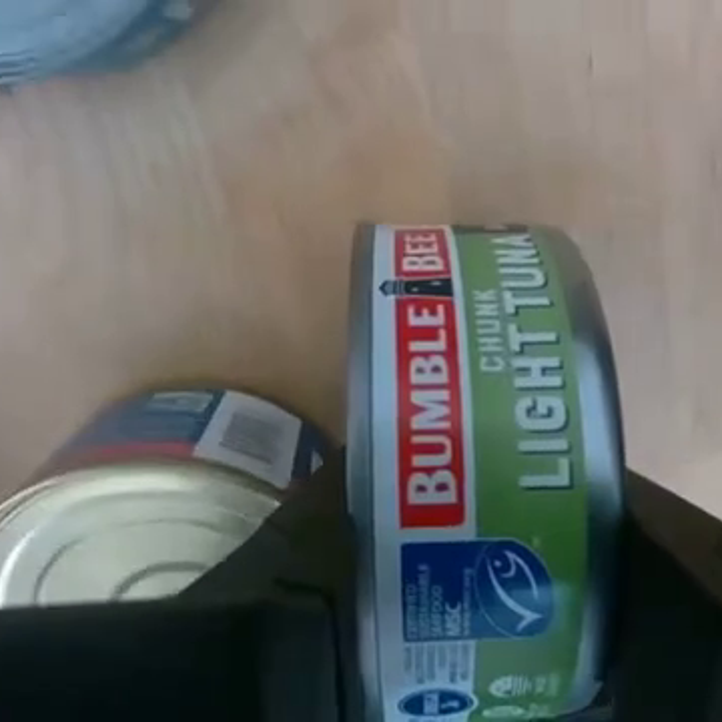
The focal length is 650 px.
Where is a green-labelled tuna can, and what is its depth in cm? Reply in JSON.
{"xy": [478, 472], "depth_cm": 7.4}
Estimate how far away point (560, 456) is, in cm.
7.6
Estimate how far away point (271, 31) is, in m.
0.128
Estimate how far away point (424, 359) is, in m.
0.080
